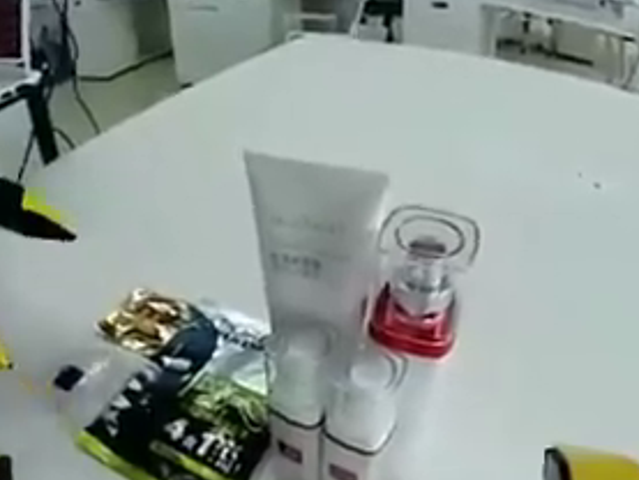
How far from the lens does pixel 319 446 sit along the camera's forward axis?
0.713 feet

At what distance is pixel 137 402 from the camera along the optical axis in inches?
11.92

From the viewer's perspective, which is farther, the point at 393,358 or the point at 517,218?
the point at 517,218

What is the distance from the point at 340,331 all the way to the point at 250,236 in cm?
27.7

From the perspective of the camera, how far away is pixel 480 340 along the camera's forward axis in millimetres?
354

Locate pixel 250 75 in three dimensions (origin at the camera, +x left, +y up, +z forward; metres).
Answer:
(0.132, 0.324, 0.910)

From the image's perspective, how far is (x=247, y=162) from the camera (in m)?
0.196

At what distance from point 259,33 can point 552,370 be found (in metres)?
2.700

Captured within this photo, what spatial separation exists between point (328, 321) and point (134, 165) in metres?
0.484

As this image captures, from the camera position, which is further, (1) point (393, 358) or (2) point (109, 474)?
(2) point (109, 474)

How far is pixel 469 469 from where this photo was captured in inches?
10.45

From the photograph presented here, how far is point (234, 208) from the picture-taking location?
0.510 m

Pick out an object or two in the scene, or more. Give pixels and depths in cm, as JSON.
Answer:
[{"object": "white tube", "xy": [317, 243], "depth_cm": 19.9}, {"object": "red-based jar", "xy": [423, 275], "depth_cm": 18.7}]

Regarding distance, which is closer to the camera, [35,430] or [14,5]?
[35,430]

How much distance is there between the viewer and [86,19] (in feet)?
9.991

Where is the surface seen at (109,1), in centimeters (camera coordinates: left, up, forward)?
(153.1, 179.6, 308.0)

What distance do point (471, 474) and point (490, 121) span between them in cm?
58.2

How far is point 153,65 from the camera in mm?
3566
